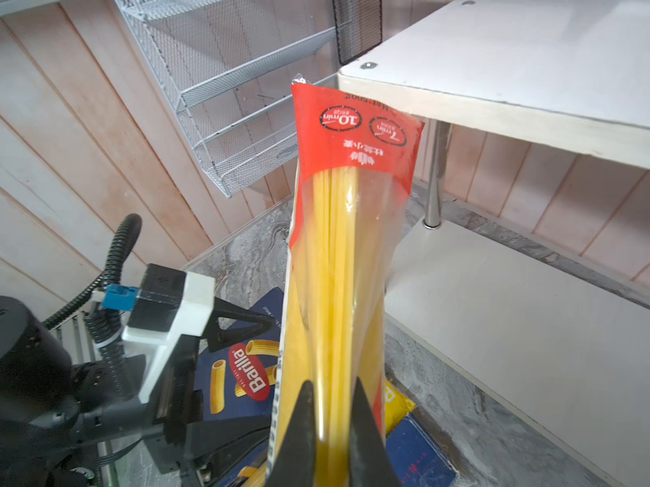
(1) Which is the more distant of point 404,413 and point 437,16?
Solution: Point 404,413
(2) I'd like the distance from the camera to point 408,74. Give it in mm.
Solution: Approximately 178 mm
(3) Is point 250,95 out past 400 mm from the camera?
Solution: Yes
